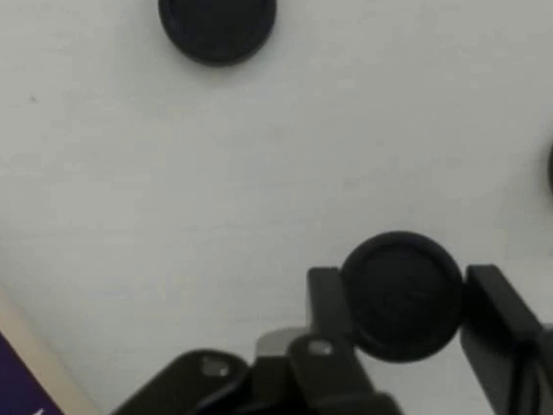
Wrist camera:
### Estimate the camera's range to the surface at (x=515, y=139). Use inches. Format: JSON
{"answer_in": 7.7}

### Determine whether the surface at (x=282, y=366) or the surface at (x=68, y=179) is closer to the camera. Format: JSON
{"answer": "surface at (x=282, y=366)"}

### Distance, the surface at (x=282, y=366) to the table located at (x=41, y=18), in inches? Format: JSON
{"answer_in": 4.8}

